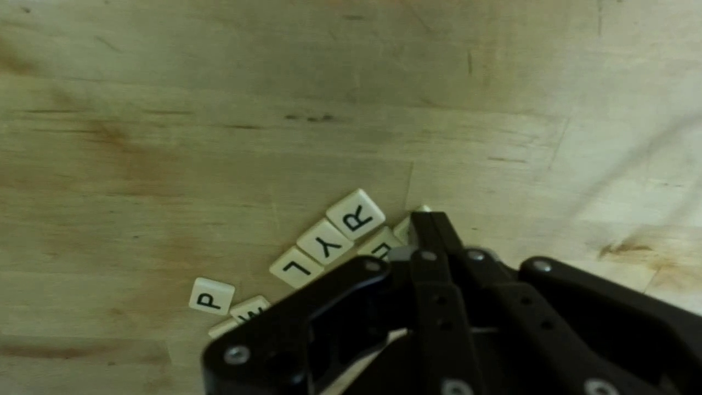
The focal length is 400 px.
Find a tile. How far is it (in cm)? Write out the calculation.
Position in the image: (357, 215)
Endpoints: (338, 228), (374, 203)
Span in the image = √((374 − 338)² + (228 − 203)²) = 44 px
Real span ≈ 1.9 cm
Depth = focal length × real span ÷ span in the image = 400 × 1.9 ÷ 44 = 17.3 cm
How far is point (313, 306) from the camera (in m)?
0.10
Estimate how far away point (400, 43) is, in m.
0.14
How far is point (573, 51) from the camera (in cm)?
13.7
